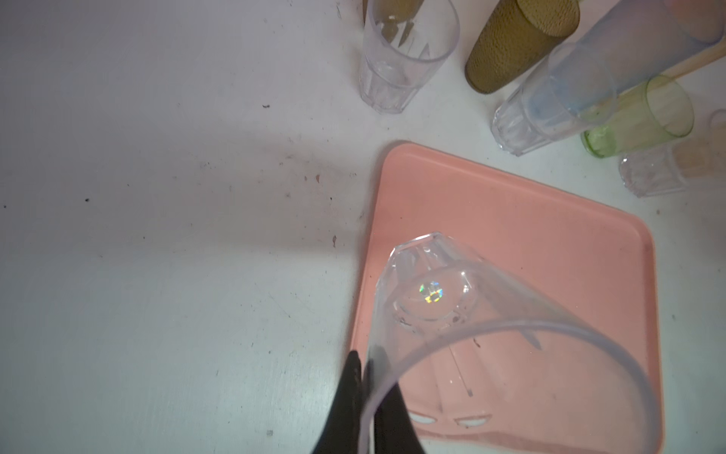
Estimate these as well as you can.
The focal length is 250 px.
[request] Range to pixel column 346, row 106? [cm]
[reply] 28.7 cm.
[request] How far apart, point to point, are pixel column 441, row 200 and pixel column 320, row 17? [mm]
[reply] 245 mm.
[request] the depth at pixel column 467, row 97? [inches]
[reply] 12.9 in.
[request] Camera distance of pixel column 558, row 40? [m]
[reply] 0.244 m.
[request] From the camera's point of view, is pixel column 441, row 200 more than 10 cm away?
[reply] Yes.
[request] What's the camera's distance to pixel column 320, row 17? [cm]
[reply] 29.9 cm.
